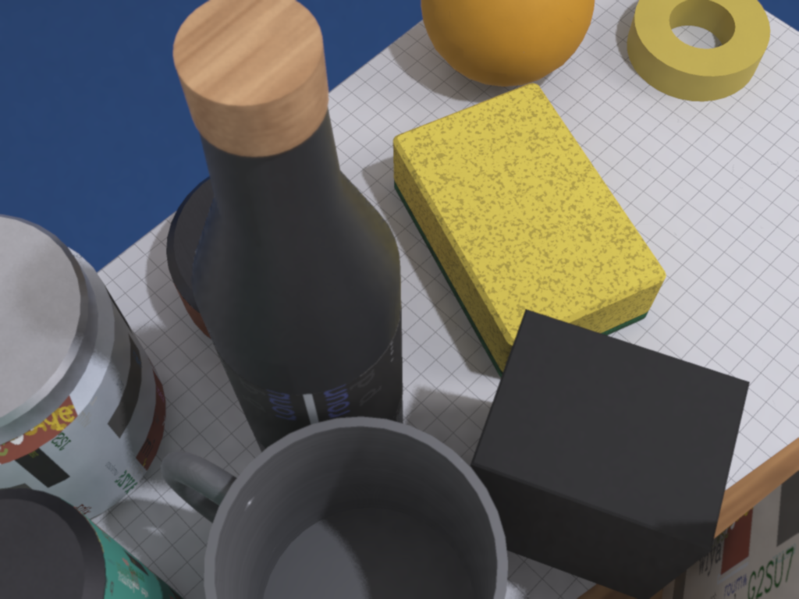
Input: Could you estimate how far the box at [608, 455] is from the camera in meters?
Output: 0.299
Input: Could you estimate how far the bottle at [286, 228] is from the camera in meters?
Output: 0.228
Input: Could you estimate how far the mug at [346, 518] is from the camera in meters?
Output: 0.379
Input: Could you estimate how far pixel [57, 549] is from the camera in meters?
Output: 0.245
